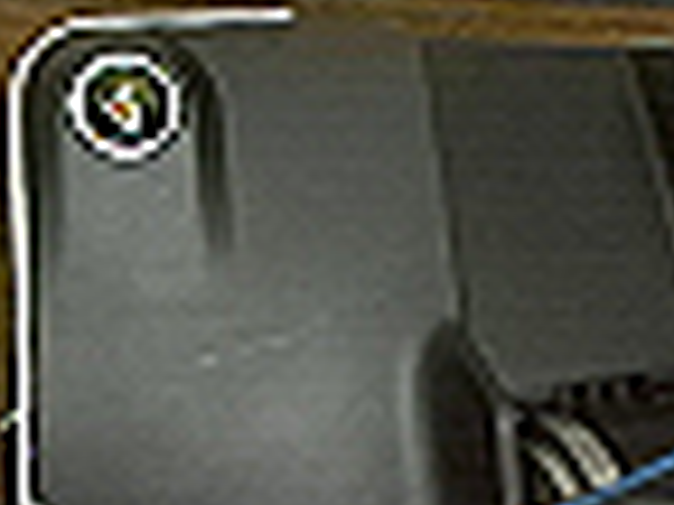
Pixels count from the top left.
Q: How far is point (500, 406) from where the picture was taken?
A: 42.7 cm
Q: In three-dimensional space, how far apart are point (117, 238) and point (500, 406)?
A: 21.1 cm
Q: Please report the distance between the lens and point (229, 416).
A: 43.7 cm
